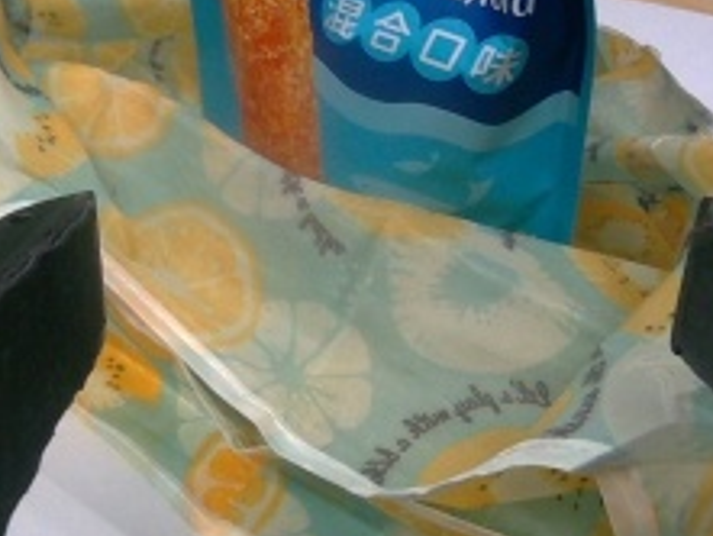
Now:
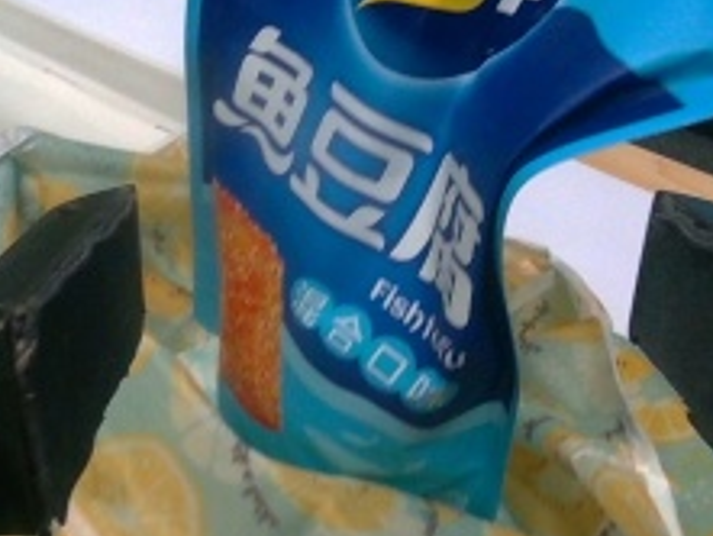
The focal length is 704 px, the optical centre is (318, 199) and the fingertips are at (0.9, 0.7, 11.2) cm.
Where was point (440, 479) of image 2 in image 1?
[509, 208]
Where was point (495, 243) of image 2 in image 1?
out of view
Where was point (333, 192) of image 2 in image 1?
out of view
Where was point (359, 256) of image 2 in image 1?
out of view
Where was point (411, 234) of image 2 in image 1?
out of view
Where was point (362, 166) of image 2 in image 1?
out of view
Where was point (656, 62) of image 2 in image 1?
out of view
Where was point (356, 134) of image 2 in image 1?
out of view
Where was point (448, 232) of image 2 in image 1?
out of view
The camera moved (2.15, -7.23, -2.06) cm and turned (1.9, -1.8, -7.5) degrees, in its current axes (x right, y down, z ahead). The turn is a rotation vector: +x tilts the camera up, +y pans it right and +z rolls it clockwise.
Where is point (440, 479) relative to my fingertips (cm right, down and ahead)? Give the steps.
In image 1: (509, 208)
Lens distortion: small
With the camera's turn undone = (509, 208) rotated by (-1.9, 1.8, 7.5) degrees = (529, 258)
Parallax in y = 258 − 479 = -221 px
Pixels from centre = 258 − 199 = 59 px
Depth = (focal length × move down − pixels from centre × move ahead) ÷ parallax = (704 × (-7.23) − 59 × (-2.06)) ÷ (-221) = (-5089.92 − (-121.54)) ÷ (-221) = -4968.38 ÷ (-221) = 22.5 cm
Right of the camera = (x − centre x) × depth ÷ focal length = (440 − 318) × 22.5 ÷ 704 = 3.9 cm
Down from the camera = (y − centre y) × depth ÷ focal length = (479 − 199) × 22.5 ÷ 704 = 8.9 cm
From the fingertips = (right, down, depth) − fingertips = (3.9, 8.9, 22.5) − (0.9, 0.7, 11.2) = (3.0, 8.2, 11.3) cm
Is that point where the fingertips would close? no
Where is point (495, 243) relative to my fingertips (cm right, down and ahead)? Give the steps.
In image 1: out of view, so can't triangulate
Estimated depth ≈ 15.8 cm
Right of the camera = (x − centre x) × depth ÷ focal length = (495 − 318) × 15.8 ÷ 704 = 4.0 cm
Down from the camera = (y − centre y) × depth ÷ focal length = (243 − 199) × 15.8 ÷ 704 = 1.0 cm
From the fingertips = (right, down, depth) − fingertips = (4.0, 1.0, 15.8) − (0.9, 0.7, 11.2) = (3.1, 0.3, 4.6) cm
Is that point where the fingertips would close? no
